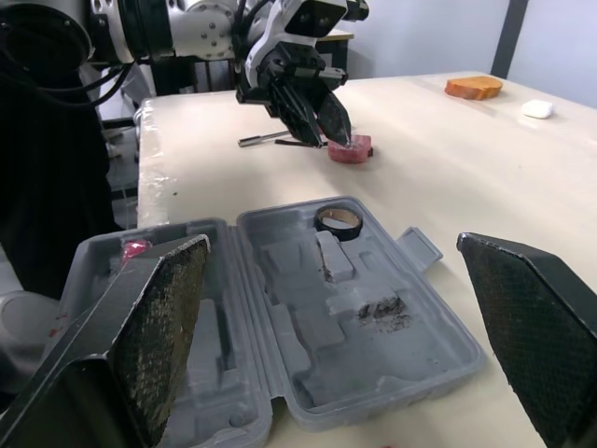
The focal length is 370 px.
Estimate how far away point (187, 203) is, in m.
0.386
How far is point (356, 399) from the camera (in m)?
0.192
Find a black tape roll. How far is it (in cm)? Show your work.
Location: (340, 214)
Opposite edges: (316, 211), (360, 232)
Size in pixels = sqrt((360 - 316)^2 + (232 - 211)^2) = 49 px
Physical size: about 4.4 cm
Depth = focal length * physical size / size in pixels = 370 * 4.4 / 49 = 33.2 cm
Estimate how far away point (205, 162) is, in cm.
46.8
